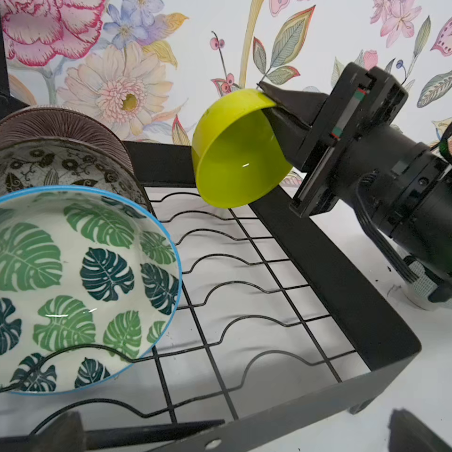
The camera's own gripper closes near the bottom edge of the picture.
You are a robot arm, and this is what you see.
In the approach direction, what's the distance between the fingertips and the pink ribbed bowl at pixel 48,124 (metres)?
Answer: 0.173
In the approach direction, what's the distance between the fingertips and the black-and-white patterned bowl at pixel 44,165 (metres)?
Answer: 0.171
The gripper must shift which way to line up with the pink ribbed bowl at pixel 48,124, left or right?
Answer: left
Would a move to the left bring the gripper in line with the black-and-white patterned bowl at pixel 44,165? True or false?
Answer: True
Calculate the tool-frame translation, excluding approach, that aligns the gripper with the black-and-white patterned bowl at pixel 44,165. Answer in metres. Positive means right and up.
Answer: [-0.136, 0.037]
